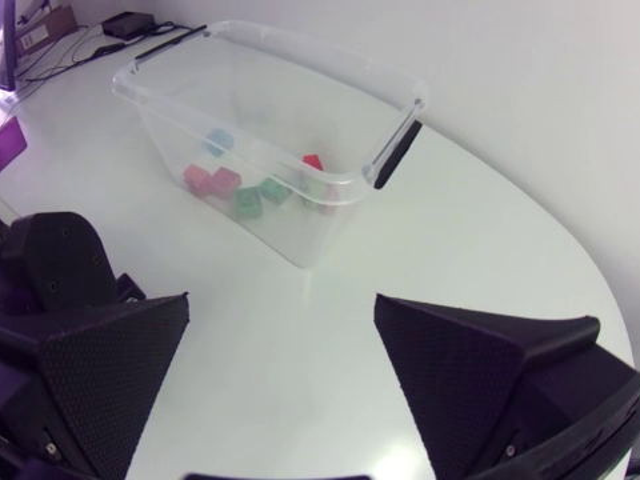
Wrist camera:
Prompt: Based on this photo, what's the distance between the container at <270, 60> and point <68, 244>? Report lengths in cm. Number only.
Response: 31.4

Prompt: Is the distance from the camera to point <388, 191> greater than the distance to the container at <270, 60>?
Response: Yep

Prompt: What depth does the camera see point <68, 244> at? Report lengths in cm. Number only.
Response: 12.5

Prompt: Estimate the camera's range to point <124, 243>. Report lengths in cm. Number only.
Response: 32.4

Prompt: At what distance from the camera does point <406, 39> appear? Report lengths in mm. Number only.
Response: 426

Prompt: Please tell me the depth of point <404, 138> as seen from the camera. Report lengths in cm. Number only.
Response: 23.6

